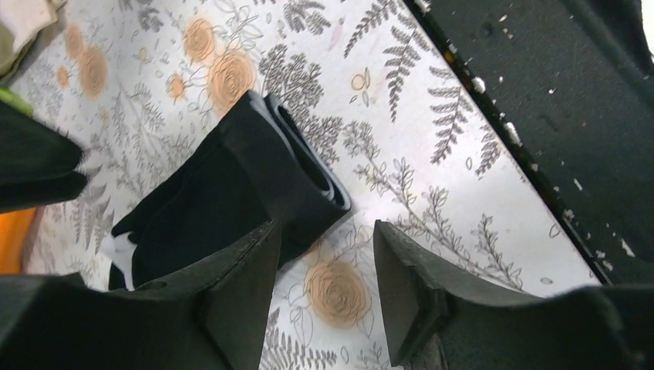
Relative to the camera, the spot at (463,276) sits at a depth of 8 cm.
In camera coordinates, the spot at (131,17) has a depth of 26 cm.
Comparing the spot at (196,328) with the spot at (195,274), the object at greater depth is the spot at (195,274).
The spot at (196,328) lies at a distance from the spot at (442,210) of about 12 cm.
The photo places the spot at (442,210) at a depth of 16 cm.
